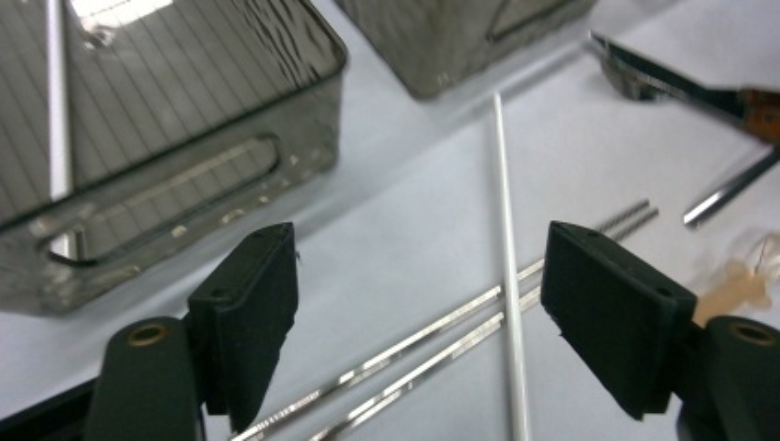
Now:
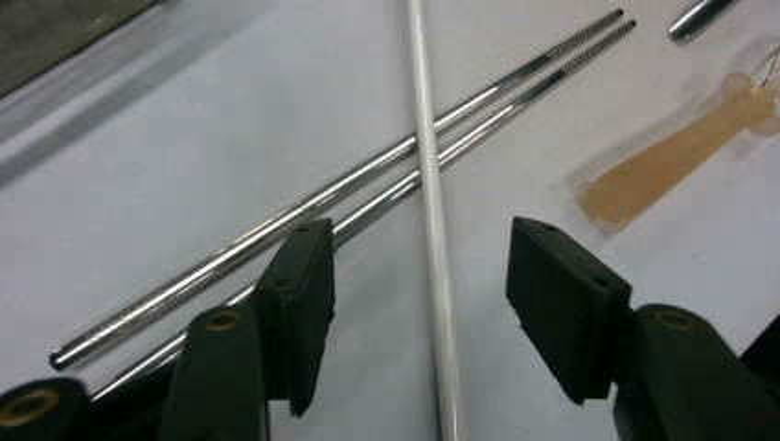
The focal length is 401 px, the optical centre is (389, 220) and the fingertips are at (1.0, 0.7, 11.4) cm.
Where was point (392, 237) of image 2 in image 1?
[481, 365]
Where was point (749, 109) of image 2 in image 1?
[746, 288]
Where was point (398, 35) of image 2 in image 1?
[489, 206]
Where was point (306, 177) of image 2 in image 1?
[419, 310]
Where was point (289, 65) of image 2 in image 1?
[410, 223]
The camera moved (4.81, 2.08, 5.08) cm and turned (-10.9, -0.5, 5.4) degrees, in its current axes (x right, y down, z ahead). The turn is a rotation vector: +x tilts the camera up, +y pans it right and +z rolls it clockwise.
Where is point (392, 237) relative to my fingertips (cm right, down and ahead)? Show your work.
Match in image 1: (481, 365)
Lens distortion: small
With the camera's turn undone = (481, 365) rotated by (10.9, 0.5, -5.4) degrees = (490, 275)
Parallax in x = 490 - 392 = 98 px
Pixels from centre = 490 - 389 = 101 px
Depth = (focal length · move right - pixels from centre · move ahead) / parallax = (401 · 4.81 - 101 · 5.08) / 98 = (1928.81 - 513.08) / 98 = 1415.73 / 98 = 14.4 cm
Right of the camera = (x - centre x) · depth / focal length = (392 - 389) · 14.4 / 401 = 0.1 cm
Down from the camera = (y - centre y) · depth / focal length = (237 - 220) · 14.4 / 401 = 0.6 cm
From the fingertips = (right, down, depth) - fingertips = (0.1, 0.6, 14.4) - (1.0, 0.7, 11.4) = (-0.9, -0.1, 3.0) cm
Between the fingers? no
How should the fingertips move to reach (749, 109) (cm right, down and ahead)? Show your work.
Match in image 1: (746, 288)
Lens distortion: small
With the camera's turn undone = (746, 288) rotated by (10.9, 0.5, -5.4) degrees = (751, 177)
Parallax in y = 177 - 109 = 68 px
Pixels from centre = 177 - 220 = -43 px
Depth = (focal length · move down - pixels from centre · move ahead) / parallax = (401 · 2.08 - (-43) · 5.08) / 68 = (834.08 - (-218.44)) / 68 = 1052.52 / 68 = 15.5 cm
Right of the camera ≈ 14.1 cm
Down from the camera ≈ -4.3 cm
From the fingertips = (right, down, depth) - fingertips = (14.1, -4.3, 15.5) - (1.0, 0.7, 11.4) = (13.1, -5.0, 4.1) cm
Between the fingers? no
